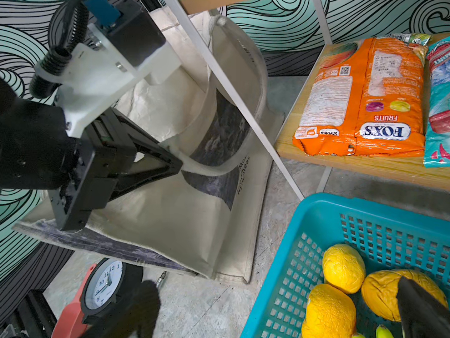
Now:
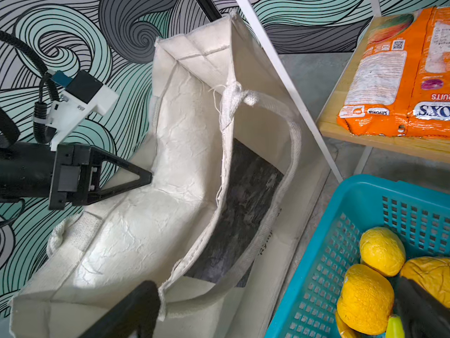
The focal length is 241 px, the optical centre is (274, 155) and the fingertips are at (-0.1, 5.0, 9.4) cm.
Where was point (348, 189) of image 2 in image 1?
[308, 208]
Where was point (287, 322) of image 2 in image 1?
out of view
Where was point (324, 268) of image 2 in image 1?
[287, 291]
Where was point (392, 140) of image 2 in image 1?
[343, 159]
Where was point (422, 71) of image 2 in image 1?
[366, 94]
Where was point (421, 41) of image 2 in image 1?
[364, 68]
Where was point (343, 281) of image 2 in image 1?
[306, 303]
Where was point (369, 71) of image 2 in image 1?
[320, 94]
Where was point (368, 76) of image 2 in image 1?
[319, 99]
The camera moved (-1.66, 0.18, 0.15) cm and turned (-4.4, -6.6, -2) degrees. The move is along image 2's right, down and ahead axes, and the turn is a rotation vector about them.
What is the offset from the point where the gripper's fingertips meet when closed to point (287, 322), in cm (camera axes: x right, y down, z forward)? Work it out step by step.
In image 1: out of view, so can't triangulate
Estimated depth ≈ 26.2 cm
Right of the camera ≈ 1.4 cm
Down from the camera ≈ 17.0 cm
Offset = (right, down, depth) − fingertips = (1.4, 17.0, 26.2) − (-0.1, 5.0, 9.4) = (1.5, 12.0, 16.8) cm
Would closing now pinch that exact spot? no
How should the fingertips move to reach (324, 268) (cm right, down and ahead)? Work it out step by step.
In image 1: (287, 291)
Lens distortion: small
Corrected for the turn = (287, 291) rotated by (4.4, 6.6, 2) degrees = (310, 270)
Parallax in x = 310 − 324 = -14 px
Pixels from centre = 310 − 274 = 36 px
Depth = (focal length × move right − pixels from centre × move ahead) ÷ parallax = (241 × (-1.66) − 36 × 0.15) ÷ (-14) = (-400.06 − 5.4) ÷ (-14) = -405.46 ÷ (-14) = 29.0 cm
Right of the camera ≈ 6.0 cm
Down from the camera ≈ 12.7 cm
Offset = (right, down, depth) − fingertips = (6.0, 12.7, 29.0) − (-0.1, 5.0, 9.4) = (6.1, 7.7, 19.6) cm
Would closing now pinch that exact spot? no
